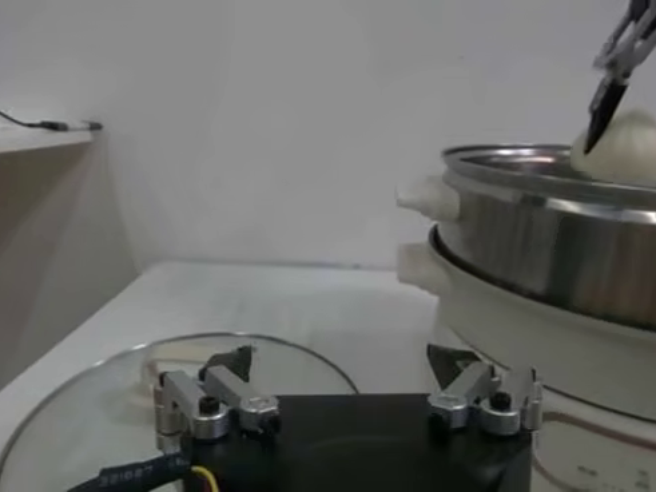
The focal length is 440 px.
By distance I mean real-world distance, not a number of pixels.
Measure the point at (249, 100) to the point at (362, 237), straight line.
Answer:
27.5 centimetres
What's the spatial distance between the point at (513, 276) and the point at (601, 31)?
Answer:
51.2 centimetres
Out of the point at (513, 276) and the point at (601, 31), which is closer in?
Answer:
the point at (513, 276)
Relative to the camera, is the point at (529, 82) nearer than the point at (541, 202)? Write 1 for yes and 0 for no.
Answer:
0
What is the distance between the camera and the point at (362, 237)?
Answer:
71.4 centimetres
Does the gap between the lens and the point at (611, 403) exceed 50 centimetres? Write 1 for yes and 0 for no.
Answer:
0
